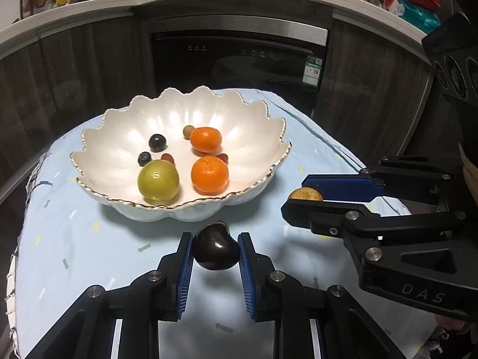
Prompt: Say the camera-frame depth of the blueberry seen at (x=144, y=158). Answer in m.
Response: Estimated at 0.274 meters.

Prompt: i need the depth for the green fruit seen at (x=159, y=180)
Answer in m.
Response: Depth: 0.205 meters.

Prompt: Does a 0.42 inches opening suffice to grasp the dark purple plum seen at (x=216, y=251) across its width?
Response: No.

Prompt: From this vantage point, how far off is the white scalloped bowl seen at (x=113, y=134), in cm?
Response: That's 28.6 centimeters.

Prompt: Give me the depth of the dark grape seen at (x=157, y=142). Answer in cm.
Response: About 29.3 centimeters from the camera.

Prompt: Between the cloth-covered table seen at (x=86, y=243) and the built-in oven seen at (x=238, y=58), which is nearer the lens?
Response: The cloth-covered table, it seems.

